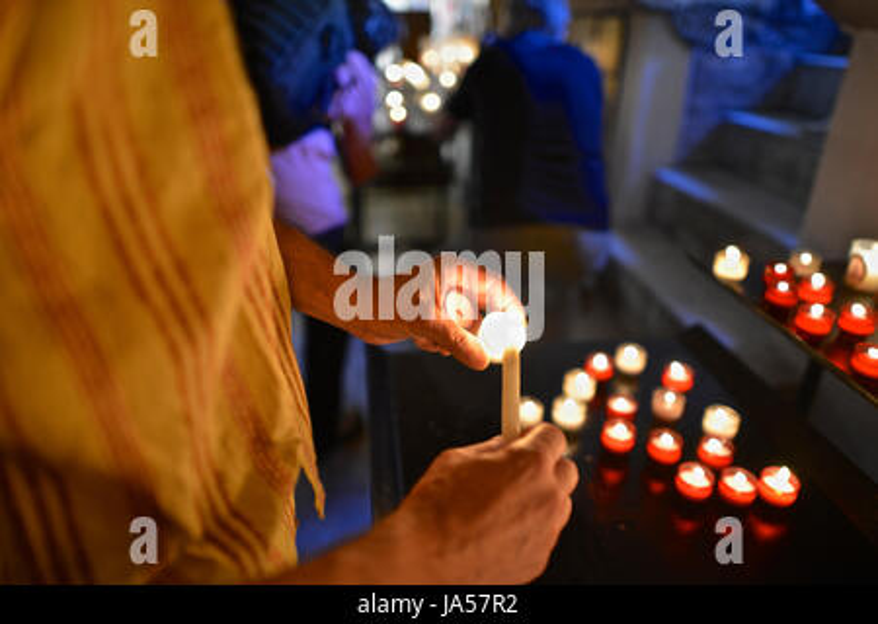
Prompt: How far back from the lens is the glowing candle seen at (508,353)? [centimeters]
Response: About 56.8 centimetres

